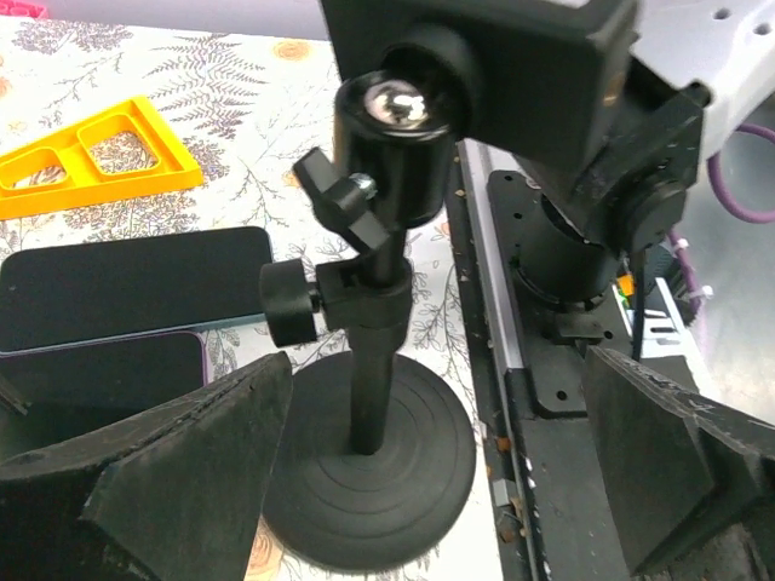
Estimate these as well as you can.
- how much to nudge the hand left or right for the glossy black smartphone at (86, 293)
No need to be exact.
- About 20 centimeters to the left, I think.
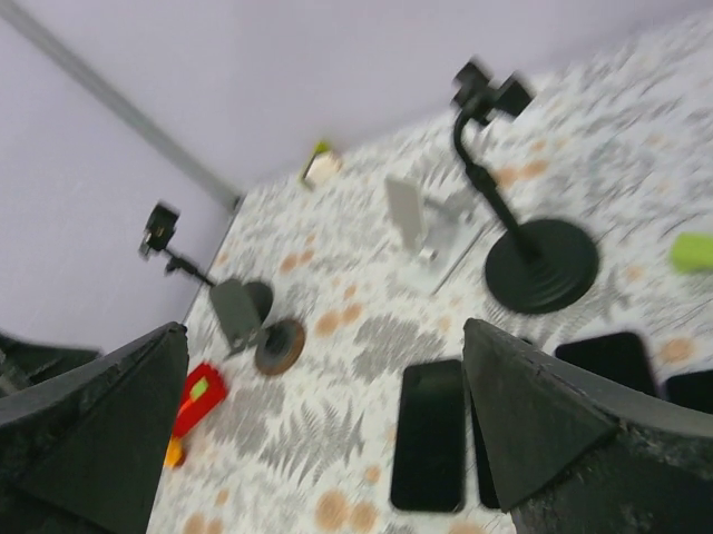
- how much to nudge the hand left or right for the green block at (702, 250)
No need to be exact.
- About 29 centimeters to the right, I think.
